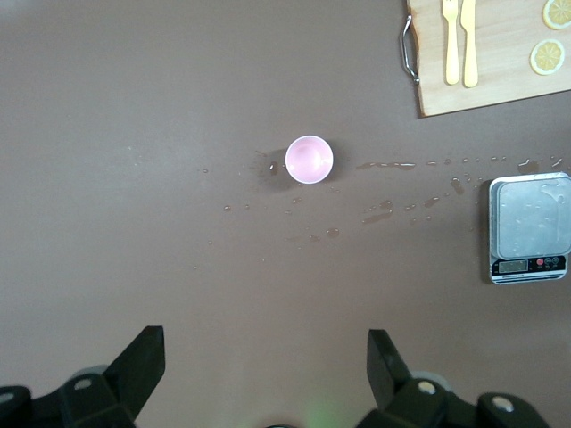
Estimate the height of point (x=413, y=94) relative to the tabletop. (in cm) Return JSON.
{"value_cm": 0.0}
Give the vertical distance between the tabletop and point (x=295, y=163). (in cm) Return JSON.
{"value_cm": 3.4}
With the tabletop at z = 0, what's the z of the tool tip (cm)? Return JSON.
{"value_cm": 49.6}
